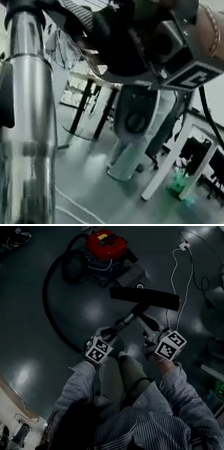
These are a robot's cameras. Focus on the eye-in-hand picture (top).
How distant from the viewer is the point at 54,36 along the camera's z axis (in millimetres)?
1782

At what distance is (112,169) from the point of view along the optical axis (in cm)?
143.7

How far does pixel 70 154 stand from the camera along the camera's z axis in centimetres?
148.9

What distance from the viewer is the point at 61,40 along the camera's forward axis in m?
1.784

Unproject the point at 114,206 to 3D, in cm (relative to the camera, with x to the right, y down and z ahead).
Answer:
(6.1, 59.4, 98.2)

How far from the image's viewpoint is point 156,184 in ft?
4.265

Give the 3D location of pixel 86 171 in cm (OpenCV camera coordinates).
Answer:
(-17.9, 48.5, 128.0)

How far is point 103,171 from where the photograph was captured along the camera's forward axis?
4.674ft

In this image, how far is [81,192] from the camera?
95.9 cm

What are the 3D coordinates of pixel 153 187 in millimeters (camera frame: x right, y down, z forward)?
(365, 568, 1297)

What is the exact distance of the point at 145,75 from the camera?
7.61 inches

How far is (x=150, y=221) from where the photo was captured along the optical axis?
40.32 inches
